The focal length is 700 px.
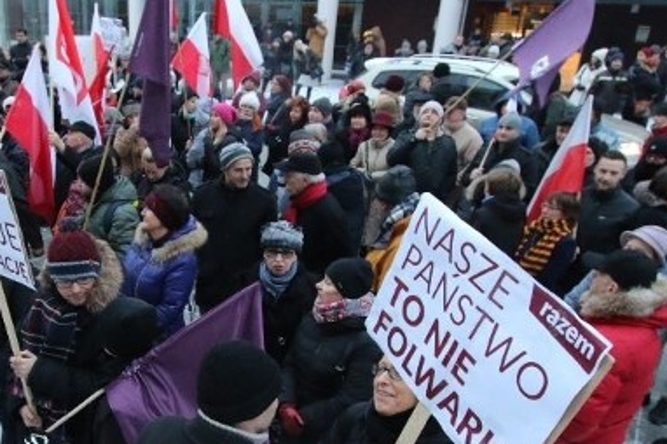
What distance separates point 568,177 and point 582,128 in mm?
374

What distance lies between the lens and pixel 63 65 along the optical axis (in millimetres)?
6685

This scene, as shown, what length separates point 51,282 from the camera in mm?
3346

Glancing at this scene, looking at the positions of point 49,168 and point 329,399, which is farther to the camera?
point 49,168

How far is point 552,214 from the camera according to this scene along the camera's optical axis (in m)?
5.74

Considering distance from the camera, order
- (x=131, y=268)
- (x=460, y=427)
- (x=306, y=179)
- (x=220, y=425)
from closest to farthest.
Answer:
(x=220, y=425), (x=460, y=427), (x=131, y=268), (x=306, y=179)

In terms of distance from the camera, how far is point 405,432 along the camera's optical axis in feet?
8.02

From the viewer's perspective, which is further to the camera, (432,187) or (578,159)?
(432,187)

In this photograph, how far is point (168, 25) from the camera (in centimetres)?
586

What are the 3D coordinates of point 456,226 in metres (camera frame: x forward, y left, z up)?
(2.63, -0.41, -0.03)

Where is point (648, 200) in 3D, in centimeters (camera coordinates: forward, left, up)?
(684, -260, 13)

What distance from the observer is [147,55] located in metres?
5.96

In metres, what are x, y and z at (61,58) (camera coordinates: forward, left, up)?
(6.74, 2.65, 1.60)

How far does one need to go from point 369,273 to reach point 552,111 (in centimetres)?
773

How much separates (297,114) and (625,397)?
20.3 ft

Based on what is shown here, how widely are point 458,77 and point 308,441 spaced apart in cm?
1340

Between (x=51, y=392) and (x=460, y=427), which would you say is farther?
(x=51, y=392)

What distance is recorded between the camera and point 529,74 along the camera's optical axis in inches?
339

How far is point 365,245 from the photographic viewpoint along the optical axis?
741cm

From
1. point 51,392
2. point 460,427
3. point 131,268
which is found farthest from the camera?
point 131,268

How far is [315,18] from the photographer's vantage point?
26.6 m

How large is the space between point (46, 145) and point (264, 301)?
10.1 ft

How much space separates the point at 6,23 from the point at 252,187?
1261 inches
